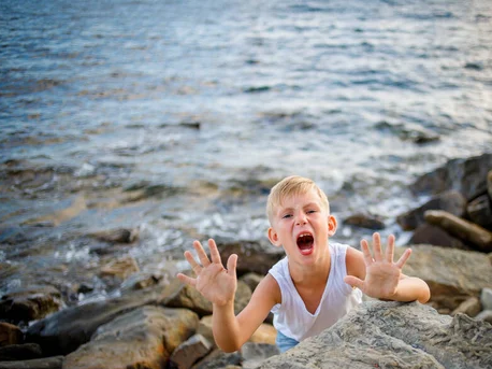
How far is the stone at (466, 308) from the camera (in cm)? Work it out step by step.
Endpoints: (451, 315), (477, 297)
Real span ≈ 25.1 cm
Span in pixels = sqrt((477 - 451)^2 + (315 - 297)^2) = 32 px
Focal length ≈ 430 px
Distance = focal length * real span / span in pixels = 430 * 25.1 / 32 = 337.3 cm
